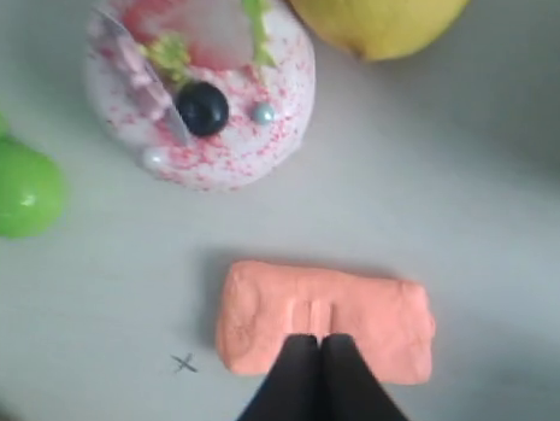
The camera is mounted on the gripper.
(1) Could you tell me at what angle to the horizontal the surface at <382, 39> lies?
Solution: 64 degrees.
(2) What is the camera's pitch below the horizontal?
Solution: 82 degrees.
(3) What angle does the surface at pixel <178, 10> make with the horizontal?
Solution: 9 degrees.
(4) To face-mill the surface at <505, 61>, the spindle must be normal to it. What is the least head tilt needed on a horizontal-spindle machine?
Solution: 90 degrees.
